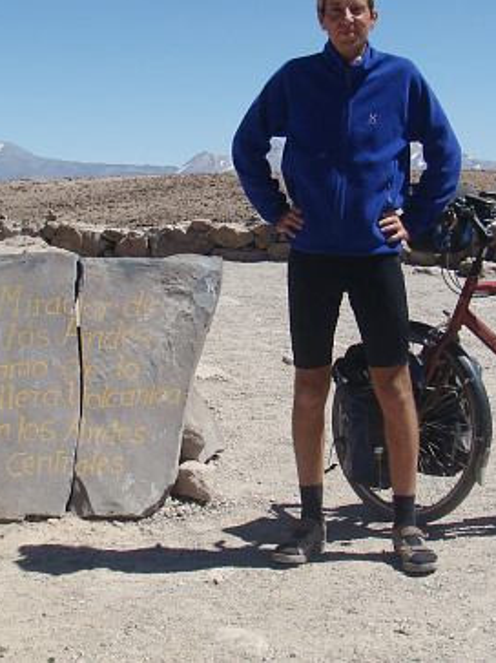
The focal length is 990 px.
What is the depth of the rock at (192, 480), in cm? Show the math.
Opposite edges: (193, 461), (193, 502)
Real span ~ 17.8 cm
Span in pixels = 502 - 461 = 41 px
Depth = focal length * real span / span in pixels = 990 * 17.8 / 41 = 429.8 cm
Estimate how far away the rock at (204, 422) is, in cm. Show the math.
Opposite edges: (194, 382), (189, 461)
Real span ~ 36.8 cm
Span in pixels = sqrt((194 - 189)**2 + (461 - 382)**2) = 79 px
Depth = focal length * real span / span in pixels = 990 * 36.8 / 79 = 461.2 cm
